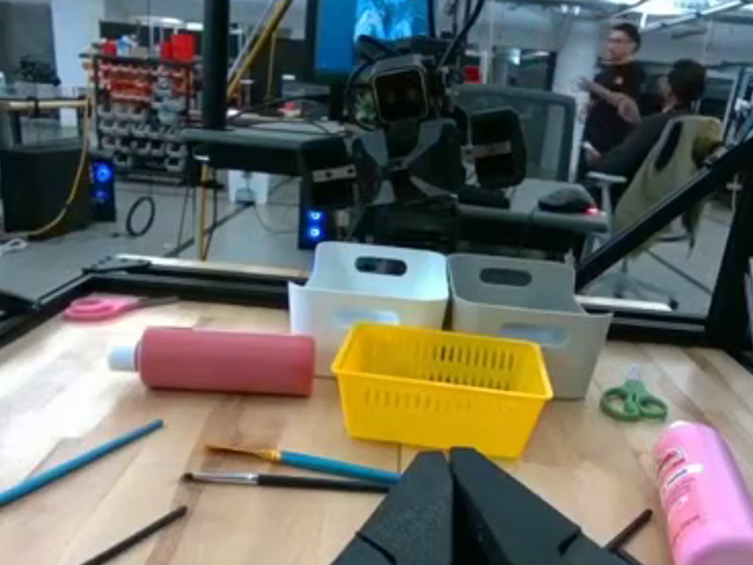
Q: alignment move for the pink paint bottle at (x=725, y=555)? I need it in centimetres.
A: 15.8 cm to the right / 14.5 cm down
Q: Camera distance of the pink paint bottle at (x=725, y=555)? I need it in centimetres.
A: ~32.4 cm
